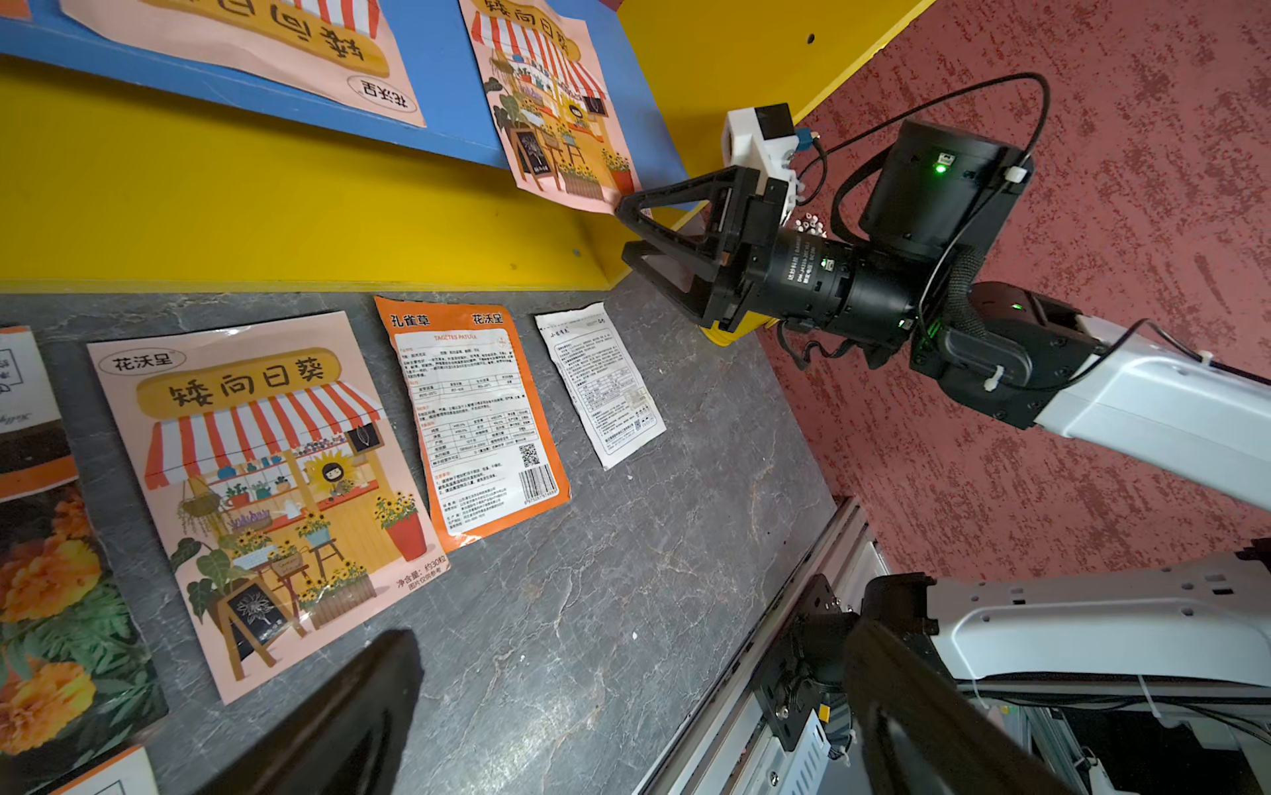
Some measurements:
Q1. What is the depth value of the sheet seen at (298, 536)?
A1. Its depth is about 24.2 centimeters.

